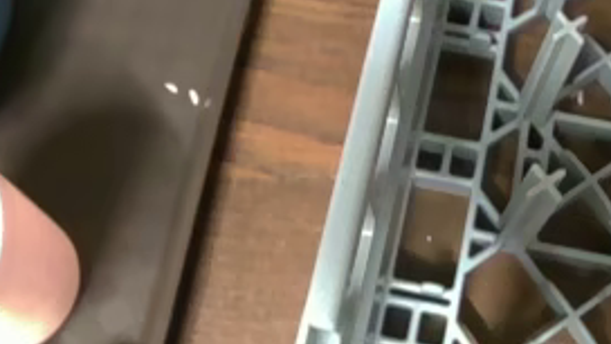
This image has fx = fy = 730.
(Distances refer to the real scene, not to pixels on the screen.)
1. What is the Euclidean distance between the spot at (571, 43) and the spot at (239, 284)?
About 162 millimetres, straight-line.
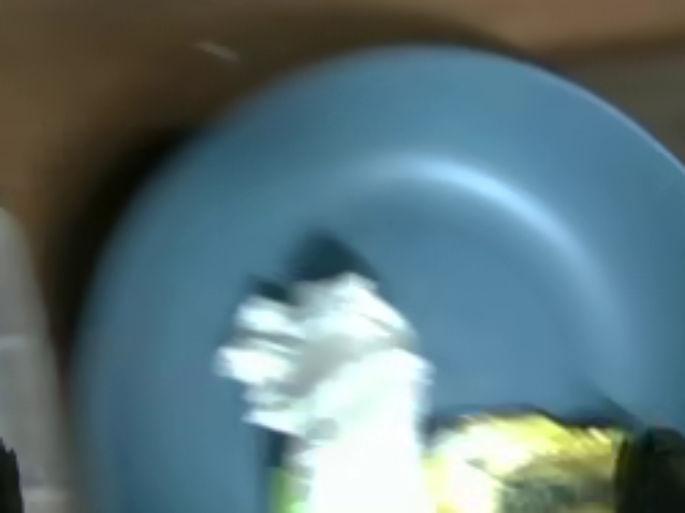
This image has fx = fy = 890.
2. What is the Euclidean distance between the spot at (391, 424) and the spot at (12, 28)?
About 178 millimetres, straight-line.
